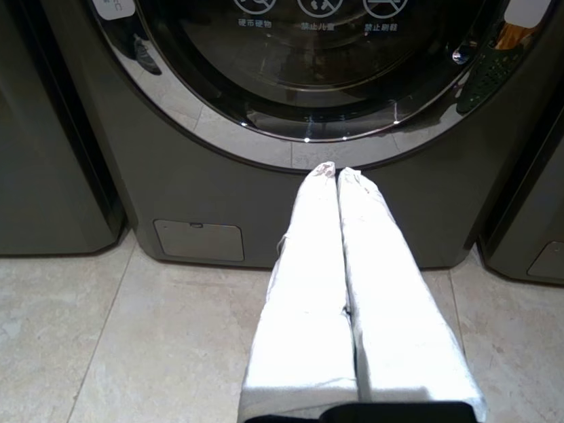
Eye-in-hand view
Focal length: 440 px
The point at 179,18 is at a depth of 0.532 metres.
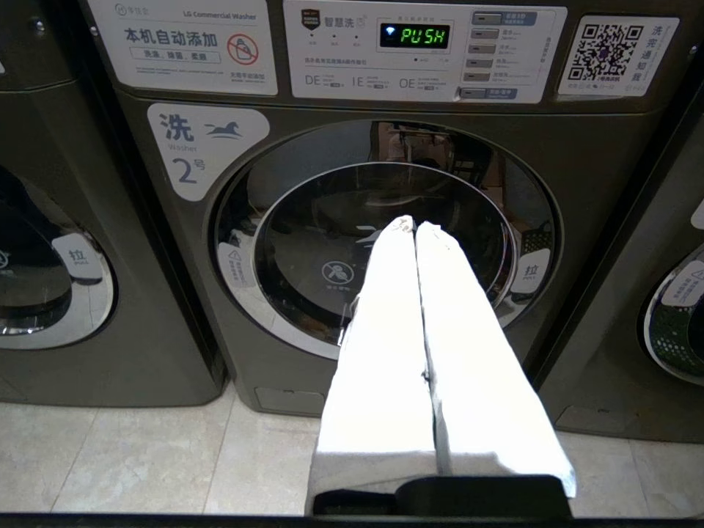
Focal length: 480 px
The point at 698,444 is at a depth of 1.144 metres.
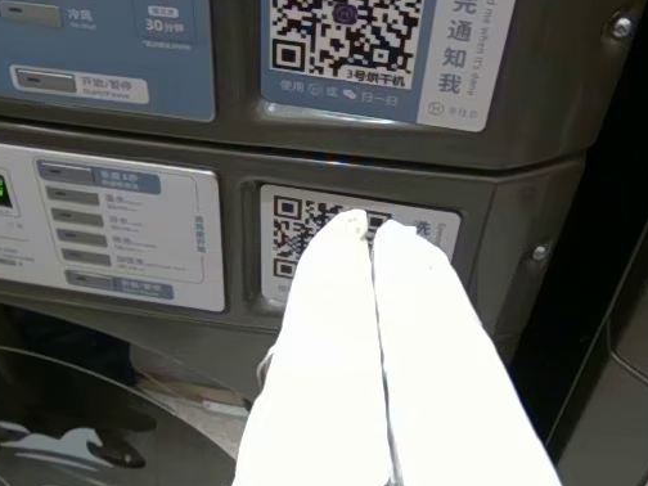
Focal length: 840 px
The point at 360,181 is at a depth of 0.401 metres.
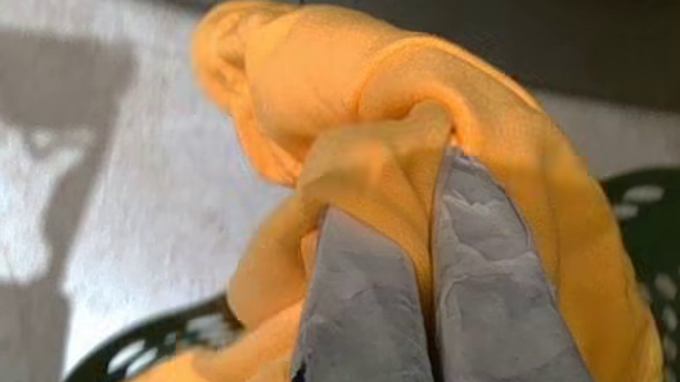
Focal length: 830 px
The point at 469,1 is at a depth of 0.601 metres.
